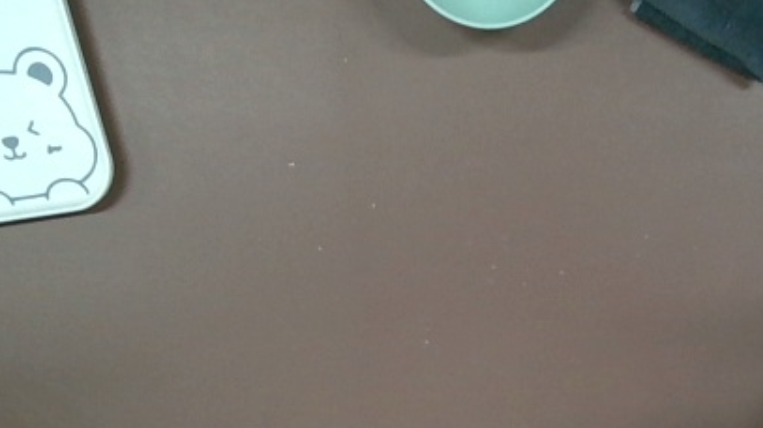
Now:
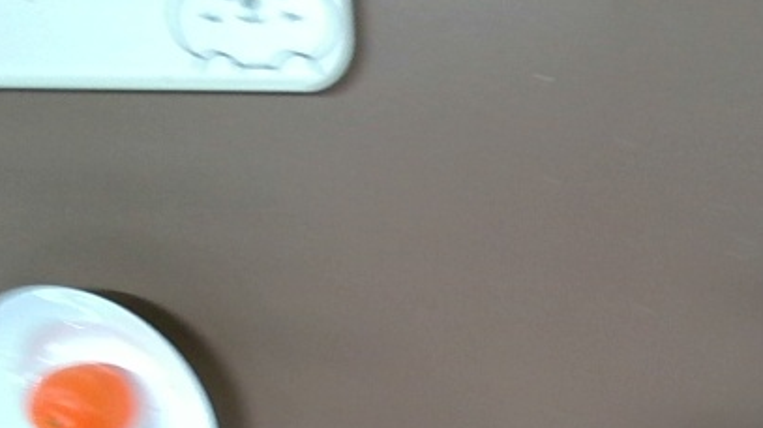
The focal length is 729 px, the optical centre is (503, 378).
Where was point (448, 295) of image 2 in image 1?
[252, 367]
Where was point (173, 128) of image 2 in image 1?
out of view
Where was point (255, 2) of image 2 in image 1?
[14, 141]
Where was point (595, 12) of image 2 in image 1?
[320, 104]
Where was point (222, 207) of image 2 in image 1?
[19, 330]
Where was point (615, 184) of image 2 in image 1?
[373, 242]
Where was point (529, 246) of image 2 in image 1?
[313, 309]
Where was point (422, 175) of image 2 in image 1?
[203, 266]
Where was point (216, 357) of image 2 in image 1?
out of view
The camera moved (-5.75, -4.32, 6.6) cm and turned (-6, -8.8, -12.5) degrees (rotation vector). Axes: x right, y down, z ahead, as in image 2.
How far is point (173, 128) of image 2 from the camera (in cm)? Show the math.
Same point in image 1: out of view, so can't triangulate
Depth ~ 51.6 cm
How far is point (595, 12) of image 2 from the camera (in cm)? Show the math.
Same point in image 1: (320, 104)
Lens distortion: small
With the camera's turn undone = (320, 104) rotated by (6, 8.8, 12.5) degrees = (502, -2)
Disparity in x = 502 - 595 = -93 px
Pixels from centre = 502 - 503 = -1 px
Depth = (focal length * move right - pixels from centre * move ahead) / disparity = (729 * (-5.75) - (-1) * 6.6) / (-93) = (-4191.75 - (-6.6)) / (-93) = -4185.15 / (-93) = 45.0 cm
